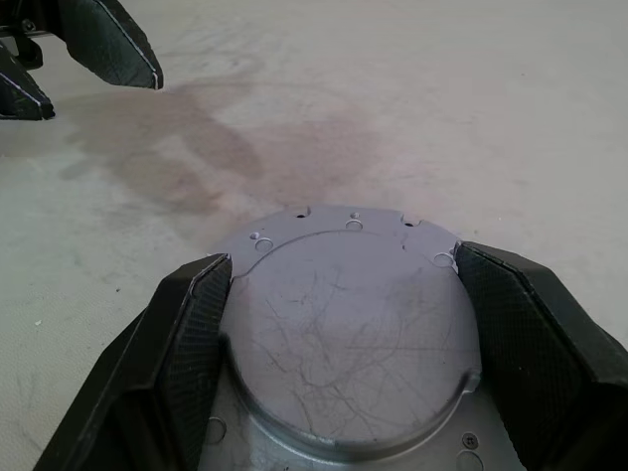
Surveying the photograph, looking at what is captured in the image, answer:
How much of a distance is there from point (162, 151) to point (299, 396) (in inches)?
7.13

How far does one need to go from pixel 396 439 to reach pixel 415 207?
13.0 centimetres

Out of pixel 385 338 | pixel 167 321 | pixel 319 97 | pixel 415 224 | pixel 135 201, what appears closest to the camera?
pixel 167 321

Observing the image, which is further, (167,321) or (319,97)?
(319,97)

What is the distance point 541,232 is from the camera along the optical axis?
0.170 meters

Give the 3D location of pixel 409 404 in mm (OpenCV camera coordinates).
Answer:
(19, 33, 77)

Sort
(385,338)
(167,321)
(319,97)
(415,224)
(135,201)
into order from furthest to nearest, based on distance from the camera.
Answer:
1. (319,97)
2. (135,201)
3. (415,224)
4. (385,338)
5. (167,321)

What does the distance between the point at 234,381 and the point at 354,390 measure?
0.085 ft

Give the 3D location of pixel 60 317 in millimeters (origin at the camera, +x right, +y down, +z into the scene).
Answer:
(-93, 30, 140)

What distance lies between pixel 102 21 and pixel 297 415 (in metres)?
0.139

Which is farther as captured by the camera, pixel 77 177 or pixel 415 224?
pixel 77 177

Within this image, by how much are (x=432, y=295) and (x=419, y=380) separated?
2.3cm

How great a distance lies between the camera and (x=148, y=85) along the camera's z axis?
0.445 ft

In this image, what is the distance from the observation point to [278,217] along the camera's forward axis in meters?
0.123

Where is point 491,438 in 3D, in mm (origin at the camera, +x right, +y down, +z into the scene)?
(34, 39, 76)

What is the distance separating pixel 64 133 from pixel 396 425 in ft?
0.815

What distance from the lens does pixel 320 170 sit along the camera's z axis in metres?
0.208

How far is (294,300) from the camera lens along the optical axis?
0.317ft

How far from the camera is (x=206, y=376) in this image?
78mm

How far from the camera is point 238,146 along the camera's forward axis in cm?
22.2

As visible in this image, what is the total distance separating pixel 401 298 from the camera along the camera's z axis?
0.316 feet

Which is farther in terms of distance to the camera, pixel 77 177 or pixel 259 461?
pixel 77 177

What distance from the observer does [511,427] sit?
0.241 ft
